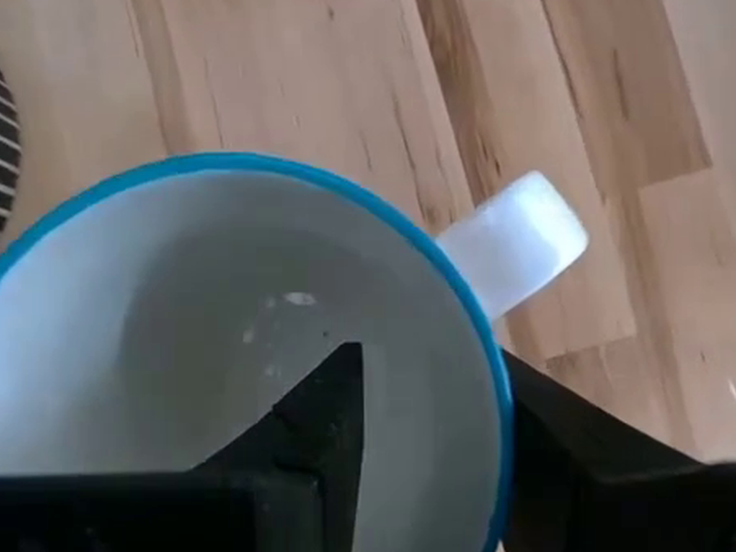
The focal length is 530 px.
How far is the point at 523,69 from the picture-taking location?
189 millimetres

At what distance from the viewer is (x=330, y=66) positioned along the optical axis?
0.614ft

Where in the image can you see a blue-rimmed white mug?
[167,324]

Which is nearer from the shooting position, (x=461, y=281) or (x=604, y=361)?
(x=461, y=281)

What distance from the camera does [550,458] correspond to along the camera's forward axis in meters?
0.07

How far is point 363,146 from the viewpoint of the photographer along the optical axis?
0.19m

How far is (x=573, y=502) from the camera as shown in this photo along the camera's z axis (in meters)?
0.06

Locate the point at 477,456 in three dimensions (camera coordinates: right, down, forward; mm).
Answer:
(17, 28, 83)

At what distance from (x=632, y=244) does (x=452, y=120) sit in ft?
0.25

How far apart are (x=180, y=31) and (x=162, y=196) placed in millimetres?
135

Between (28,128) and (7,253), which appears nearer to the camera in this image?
(7,253)

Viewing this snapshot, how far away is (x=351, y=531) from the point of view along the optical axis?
84mm

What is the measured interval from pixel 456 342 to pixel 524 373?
1.5 cm

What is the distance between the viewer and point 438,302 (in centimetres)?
8.2

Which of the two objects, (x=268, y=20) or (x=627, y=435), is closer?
(x=627, y=435)

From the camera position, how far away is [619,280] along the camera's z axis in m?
0.18

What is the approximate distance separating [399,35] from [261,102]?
55 mm

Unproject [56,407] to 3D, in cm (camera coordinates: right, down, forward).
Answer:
(-5.4, 2.3, 9.2)
